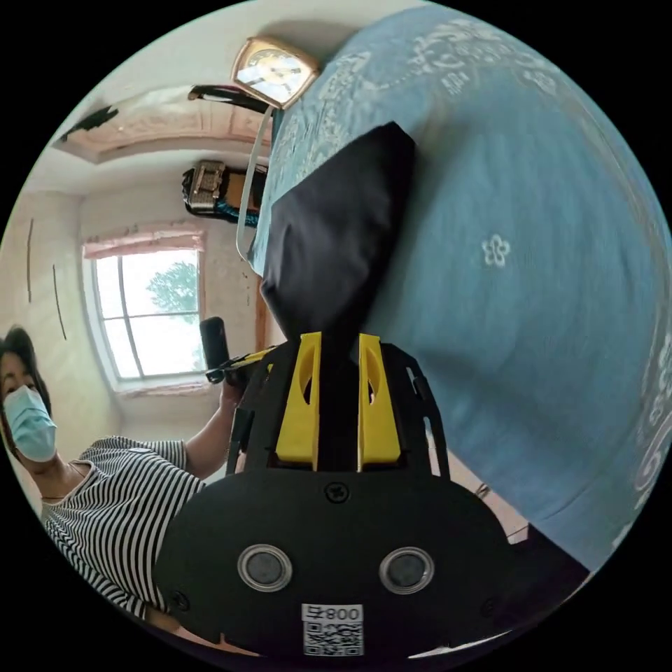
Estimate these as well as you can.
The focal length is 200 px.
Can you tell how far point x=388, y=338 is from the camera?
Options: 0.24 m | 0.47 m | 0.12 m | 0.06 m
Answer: 0.24 m
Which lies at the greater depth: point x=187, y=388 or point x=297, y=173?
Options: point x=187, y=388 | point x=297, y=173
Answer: point x=187, y=388
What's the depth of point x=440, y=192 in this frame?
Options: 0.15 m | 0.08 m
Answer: 0.15 m
